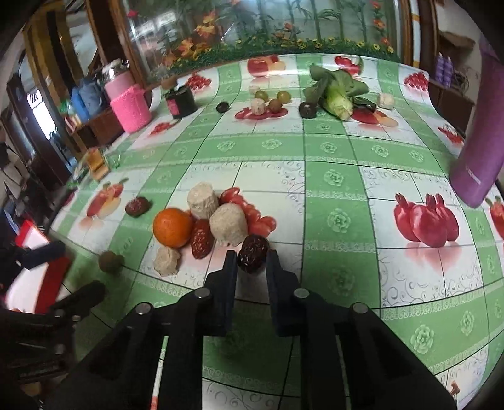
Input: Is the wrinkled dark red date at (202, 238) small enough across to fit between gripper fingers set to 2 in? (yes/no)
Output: yes
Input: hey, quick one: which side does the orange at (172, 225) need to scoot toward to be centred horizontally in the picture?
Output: right
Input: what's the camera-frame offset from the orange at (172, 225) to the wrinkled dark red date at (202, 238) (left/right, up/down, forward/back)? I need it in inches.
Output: right: 0.9 in, down: 0.4 in, forward: 0.2 in
